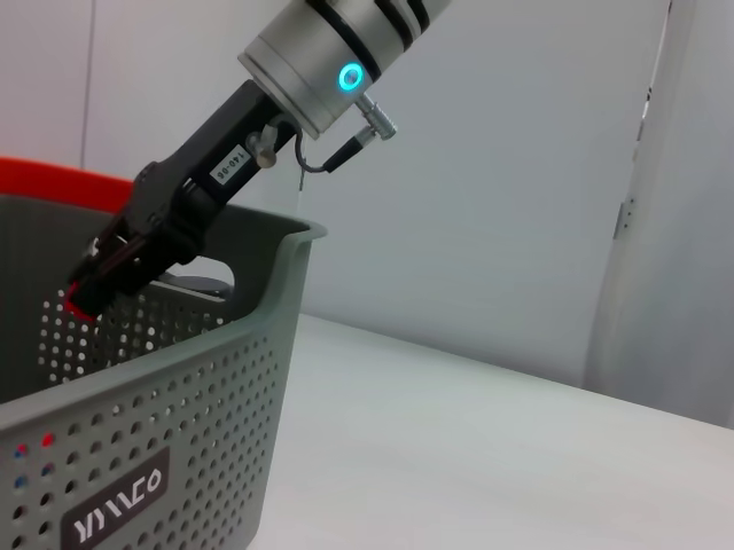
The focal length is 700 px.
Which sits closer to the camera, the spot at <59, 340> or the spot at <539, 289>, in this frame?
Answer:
I'd say the spot at <59, 340>.
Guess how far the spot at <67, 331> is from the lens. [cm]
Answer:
48.6cm from the camera.
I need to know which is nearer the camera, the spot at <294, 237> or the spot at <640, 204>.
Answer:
The spot at <294, 237> is nearer the lens.
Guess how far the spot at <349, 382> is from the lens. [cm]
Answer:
Its depth is about 72.1cm.
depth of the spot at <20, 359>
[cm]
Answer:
The depth is 49.0cm.
